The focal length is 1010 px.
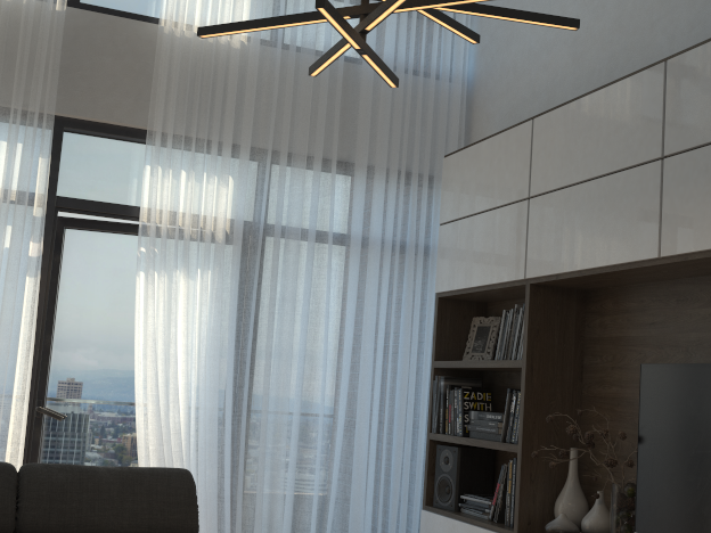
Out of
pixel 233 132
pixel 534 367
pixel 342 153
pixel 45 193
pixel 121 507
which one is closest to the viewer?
pixel 121 507

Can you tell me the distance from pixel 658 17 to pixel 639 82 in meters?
0.68

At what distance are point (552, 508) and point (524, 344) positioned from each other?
2.51 ft

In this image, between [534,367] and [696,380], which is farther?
[534,367]

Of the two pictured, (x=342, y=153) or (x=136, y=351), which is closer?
(x=136, y=351)

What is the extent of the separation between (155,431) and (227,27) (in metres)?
2.85

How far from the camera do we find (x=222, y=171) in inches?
221

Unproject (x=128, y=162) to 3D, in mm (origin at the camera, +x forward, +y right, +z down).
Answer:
(5758, -1288, -591)

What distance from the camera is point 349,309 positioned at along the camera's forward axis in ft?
19.1

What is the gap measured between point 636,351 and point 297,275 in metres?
2.10

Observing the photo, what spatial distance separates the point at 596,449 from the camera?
462 cm

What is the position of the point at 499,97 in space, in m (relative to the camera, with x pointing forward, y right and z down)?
(5.94, 0.85, -1.00)

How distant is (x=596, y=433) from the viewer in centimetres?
463

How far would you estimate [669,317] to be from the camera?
423 centimetres

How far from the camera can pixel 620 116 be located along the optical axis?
13.6 ft

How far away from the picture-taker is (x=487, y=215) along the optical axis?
5172 mm

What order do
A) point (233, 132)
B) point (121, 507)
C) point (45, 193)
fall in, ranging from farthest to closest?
point (233, 132)
point (45, 193)
point (121, 507)

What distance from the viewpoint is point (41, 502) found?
3.60 meters

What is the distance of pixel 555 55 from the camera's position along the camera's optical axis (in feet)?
17.7

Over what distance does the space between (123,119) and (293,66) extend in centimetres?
100

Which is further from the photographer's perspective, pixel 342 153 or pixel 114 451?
pixel 342 153

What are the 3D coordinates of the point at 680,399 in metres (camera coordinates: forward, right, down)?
(3.90, 1.26, 0.52)

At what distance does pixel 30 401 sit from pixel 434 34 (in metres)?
3.18
